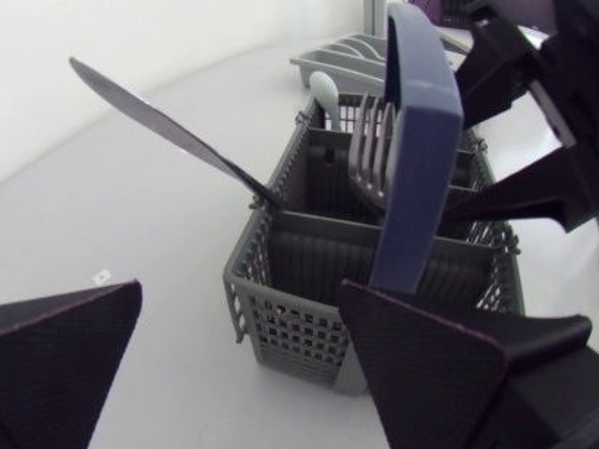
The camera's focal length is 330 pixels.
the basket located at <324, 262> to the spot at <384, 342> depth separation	12.7 cm
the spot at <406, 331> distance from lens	7.3 cm
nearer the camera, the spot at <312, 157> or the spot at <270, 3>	the spot at <312, 157>
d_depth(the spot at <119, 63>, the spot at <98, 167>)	11.0 cm
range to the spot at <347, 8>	112.5 cm
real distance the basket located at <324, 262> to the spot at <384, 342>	12.8 cm
